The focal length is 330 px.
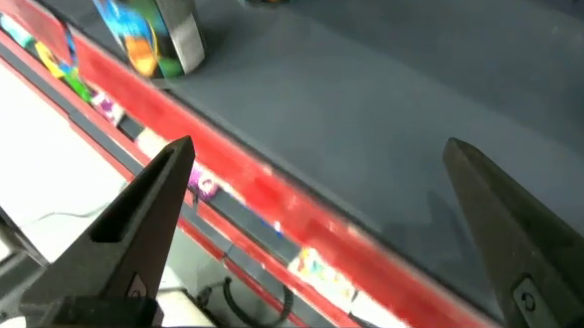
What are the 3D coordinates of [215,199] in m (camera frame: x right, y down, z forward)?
(-0.154, 0.071, 0.660)

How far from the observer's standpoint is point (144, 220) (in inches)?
3.17

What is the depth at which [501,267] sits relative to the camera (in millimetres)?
87

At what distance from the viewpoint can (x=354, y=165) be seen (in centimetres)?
22.8

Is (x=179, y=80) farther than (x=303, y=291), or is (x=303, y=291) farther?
(x=303, y=291)

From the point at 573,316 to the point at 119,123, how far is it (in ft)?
2.762

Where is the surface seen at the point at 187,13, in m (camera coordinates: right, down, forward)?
(-0.072, -0.103, 0.223)

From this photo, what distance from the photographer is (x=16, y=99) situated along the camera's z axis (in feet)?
4.547

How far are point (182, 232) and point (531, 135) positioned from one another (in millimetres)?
1068

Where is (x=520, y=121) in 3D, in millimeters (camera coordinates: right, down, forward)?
(172, -32, 245)

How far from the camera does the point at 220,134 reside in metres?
0.244

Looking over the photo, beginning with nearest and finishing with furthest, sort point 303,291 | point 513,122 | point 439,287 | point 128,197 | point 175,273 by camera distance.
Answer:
point 128,197 < point 439,287 < point 513,122 < point 303,291 < point 175,273

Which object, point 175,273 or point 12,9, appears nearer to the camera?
point 12,9

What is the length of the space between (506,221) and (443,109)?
0.188 m

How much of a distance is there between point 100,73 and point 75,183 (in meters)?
1.138

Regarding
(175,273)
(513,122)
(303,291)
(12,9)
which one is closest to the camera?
(513,122)

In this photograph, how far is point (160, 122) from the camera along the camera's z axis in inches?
11.00

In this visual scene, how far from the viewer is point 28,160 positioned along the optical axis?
4.197ft

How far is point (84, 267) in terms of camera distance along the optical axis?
6.7 cm

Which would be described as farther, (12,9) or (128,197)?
(12,9)

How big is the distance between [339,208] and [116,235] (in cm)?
15.2

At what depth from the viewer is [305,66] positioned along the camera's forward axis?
0.907ft

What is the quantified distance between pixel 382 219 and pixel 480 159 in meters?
0.114
